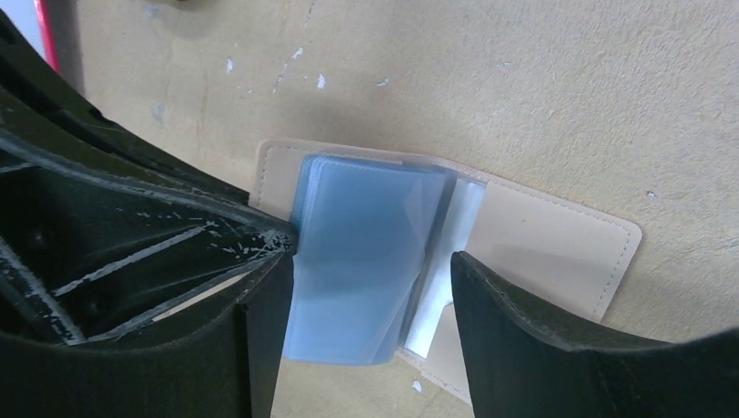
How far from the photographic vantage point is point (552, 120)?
0.489ft

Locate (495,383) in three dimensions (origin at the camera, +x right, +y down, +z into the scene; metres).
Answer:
(0.031, 0.043, 0.095)

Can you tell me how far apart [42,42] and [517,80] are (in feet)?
1.19

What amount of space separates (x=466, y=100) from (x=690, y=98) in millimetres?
75

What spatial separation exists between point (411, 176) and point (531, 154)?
1.90 inches

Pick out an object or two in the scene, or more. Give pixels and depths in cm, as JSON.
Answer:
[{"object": "holder", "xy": [547, 231], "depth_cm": 15.6}, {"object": "blue pockets", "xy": [364, 258], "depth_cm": 15.8}]

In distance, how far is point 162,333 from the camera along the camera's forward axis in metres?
0.07

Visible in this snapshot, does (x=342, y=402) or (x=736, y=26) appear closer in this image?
(x=736, y=26)

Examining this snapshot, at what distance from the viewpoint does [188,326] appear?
0.08m

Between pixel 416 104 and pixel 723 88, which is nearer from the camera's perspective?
pixel 723 88

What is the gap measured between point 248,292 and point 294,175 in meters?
0.06

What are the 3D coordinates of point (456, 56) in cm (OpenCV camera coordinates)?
(3.6, -6.3, 16.5)

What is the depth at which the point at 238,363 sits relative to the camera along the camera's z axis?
9.0 cm

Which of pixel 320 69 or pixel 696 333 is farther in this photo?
pixel 320 69

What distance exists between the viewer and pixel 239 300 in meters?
0.10

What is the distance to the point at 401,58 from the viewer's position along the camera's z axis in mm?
178

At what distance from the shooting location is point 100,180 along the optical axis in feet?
0.38

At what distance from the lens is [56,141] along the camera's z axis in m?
0.11
